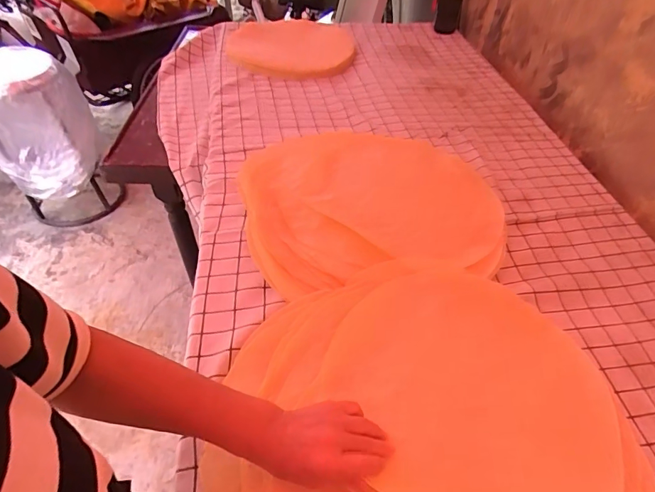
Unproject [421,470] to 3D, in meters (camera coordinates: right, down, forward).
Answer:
(0.102, 0.241, 0.425)

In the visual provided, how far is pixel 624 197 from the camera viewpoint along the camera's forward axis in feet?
2.914

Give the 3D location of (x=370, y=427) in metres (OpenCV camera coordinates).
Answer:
(0.046, 0.192, 0.425)

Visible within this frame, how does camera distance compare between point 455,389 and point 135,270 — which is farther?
point 135,270

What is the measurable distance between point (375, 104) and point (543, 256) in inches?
22.25

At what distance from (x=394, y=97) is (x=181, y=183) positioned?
0.547 metres

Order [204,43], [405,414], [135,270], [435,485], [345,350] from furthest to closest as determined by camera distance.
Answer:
[135,270] → [204,43] → [345,350] → [405,414] → [435,485]

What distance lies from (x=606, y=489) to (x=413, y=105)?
2.838 ft

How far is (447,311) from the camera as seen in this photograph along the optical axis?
0.551 meters

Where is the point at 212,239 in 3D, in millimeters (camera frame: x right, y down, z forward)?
(-187, -11, 689)

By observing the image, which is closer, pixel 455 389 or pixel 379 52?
pixel 455 389

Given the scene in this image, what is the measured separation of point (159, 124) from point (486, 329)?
87.3cm

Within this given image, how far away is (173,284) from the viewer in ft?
5.281

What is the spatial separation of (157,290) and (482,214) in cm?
133.1

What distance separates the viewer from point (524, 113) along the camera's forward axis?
1003 millimetres

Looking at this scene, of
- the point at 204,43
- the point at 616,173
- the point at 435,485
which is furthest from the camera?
the point at 204,43

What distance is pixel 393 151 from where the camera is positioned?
2.669 feet

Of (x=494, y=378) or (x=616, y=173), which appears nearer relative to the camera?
(x=494, y=378)

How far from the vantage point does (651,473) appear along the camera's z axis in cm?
43.7

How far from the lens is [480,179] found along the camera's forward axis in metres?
0.797

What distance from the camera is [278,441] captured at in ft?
1.288

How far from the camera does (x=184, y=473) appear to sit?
1.466 feet

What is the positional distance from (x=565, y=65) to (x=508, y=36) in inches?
12.82
